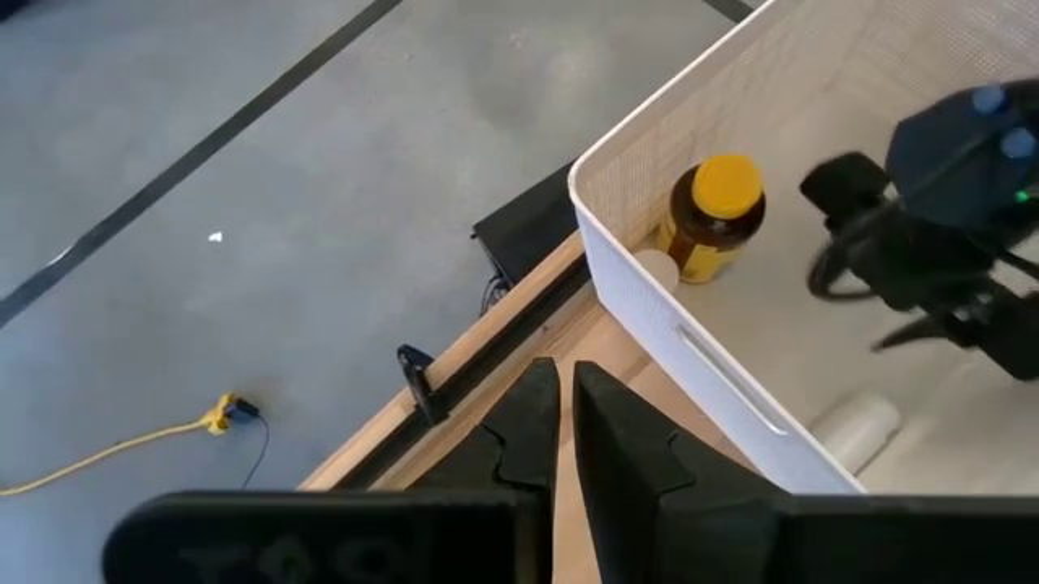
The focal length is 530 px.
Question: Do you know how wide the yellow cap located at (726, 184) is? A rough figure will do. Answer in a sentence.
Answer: The physical width of the yellow cap located at (726, 184) comes out to 5 centimeters.

